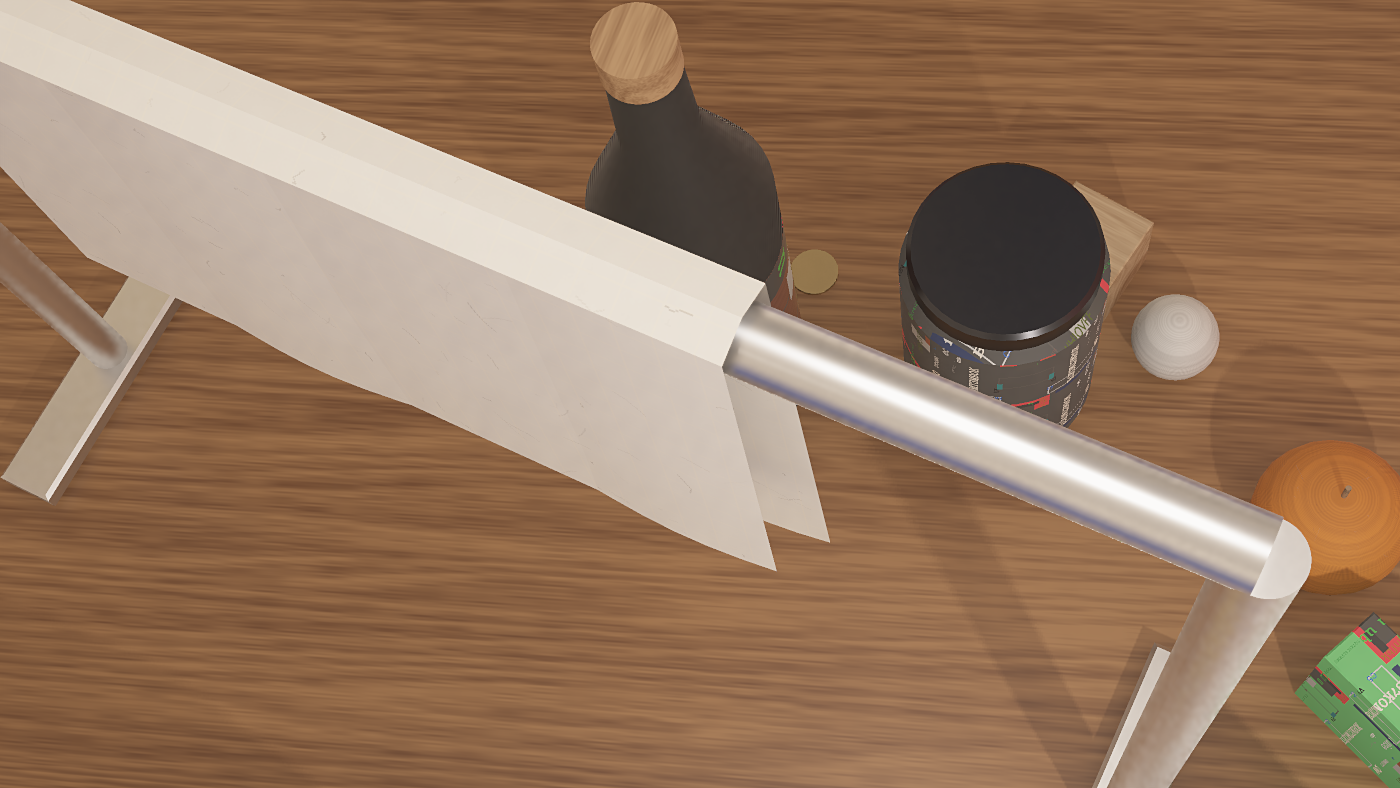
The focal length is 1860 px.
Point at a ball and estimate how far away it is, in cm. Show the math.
Pixel: (1175, 337)
Edge pixels: (1131, 337), (1219, 337)
Apparent size = 1219 - 1131 = 88 px
Real size: about 3.9 cm
Depth = focal length * real size / apparent size = 1860 * 3.9 / 88 = 82.4 cm
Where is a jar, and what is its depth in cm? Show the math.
Pixel: (1007, 287)
Edge pixels: (905, 236), (1102, 317)
Apparent size = sqrt((1102 - 905)^2 + (317 - 236)^2) = 213 px
Real size: about 8.8 cm
Depth = focal length * real size / apparent size = 1860 * 8.8 / 213 = 76.8 cm
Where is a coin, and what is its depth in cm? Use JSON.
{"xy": [814, 272], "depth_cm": 92.0}
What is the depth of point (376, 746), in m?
0.863
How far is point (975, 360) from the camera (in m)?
0.767
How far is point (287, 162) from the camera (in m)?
0.476
